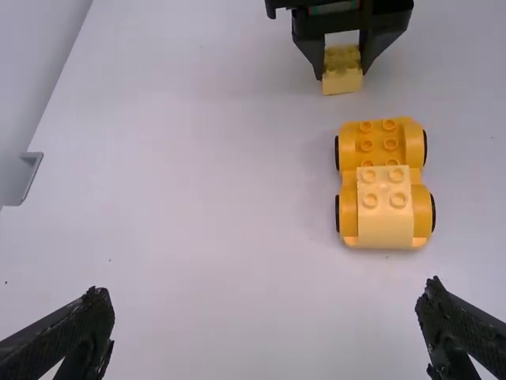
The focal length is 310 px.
[request] Which is closer, the car or the yellow block, to the gripper fingertips? Answer in JSON.
[reply] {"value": "car"}
